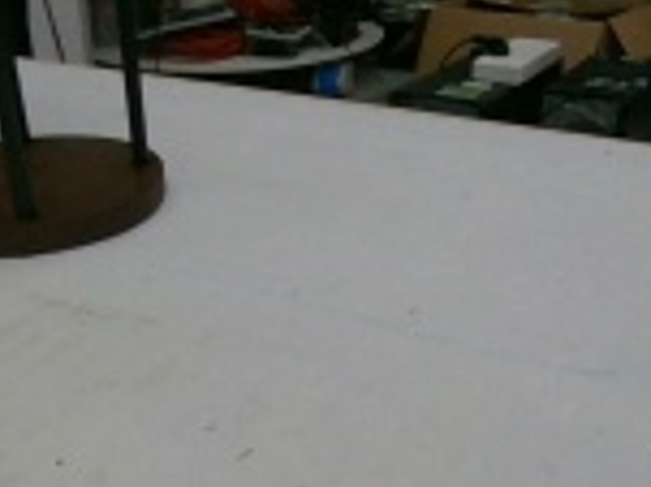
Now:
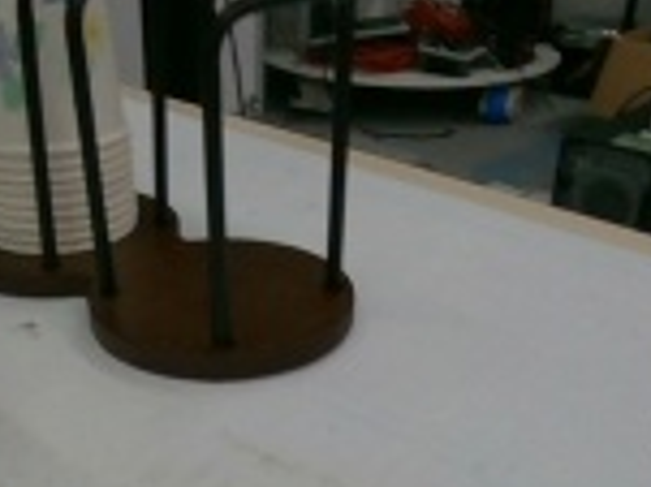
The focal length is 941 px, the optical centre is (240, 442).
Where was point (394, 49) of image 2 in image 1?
[222, 36]
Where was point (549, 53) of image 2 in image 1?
[373, 29]
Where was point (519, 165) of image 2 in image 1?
hidden
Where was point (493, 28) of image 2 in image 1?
[316, 7]
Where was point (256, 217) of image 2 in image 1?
[64, 122]
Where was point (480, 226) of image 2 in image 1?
[291, 112]
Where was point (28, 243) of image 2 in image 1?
out of view
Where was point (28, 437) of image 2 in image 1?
out of view
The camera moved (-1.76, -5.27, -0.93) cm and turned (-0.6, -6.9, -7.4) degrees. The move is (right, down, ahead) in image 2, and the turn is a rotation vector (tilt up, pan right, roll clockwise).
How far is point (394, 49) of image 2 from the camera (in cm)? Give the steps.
Same point in image 1: (222, 36)
Lens distortion: small
With the camera's turn undone = (222, 36) rotated by (0.6, 6.9, 7.4) degrees = (389, 29)
Parallax in y = 29 − 49 = -20 px
Pixels from centre = 29 − 442 = -413 px
Depth = (focal length × move down − pixels from centre × move ahead) ÷ parallax = (941 × (-5.27) − (-413) × (-0.93)) ÷ (-20) = (-4959.07 − 384.09) ÷ (-20) = -5343.16 ÷ (-20) = 267.2 cm
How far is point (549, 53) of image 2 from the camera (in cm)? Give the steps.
Same point in image 1: (373, 29)
Lens distortion: small
With the camera's turn undone = (373, 29) rotated by (0.6, 6.9, 7.4) degrees = (547, 34)
Parallax in y = 34 − 53 = -19 px
Pixels from centre = 34 − 442 = -408 px
Depth = (focal length × move down − pixels from centre × move ahead) ÷ parallax = (941 × (-5.27) − (-408) × (-0.93)) ÷ (-19) = (-4959.07 − 379.44) ÷ (-19) = -5338.51 ÷ (-19) = 281.0 cm
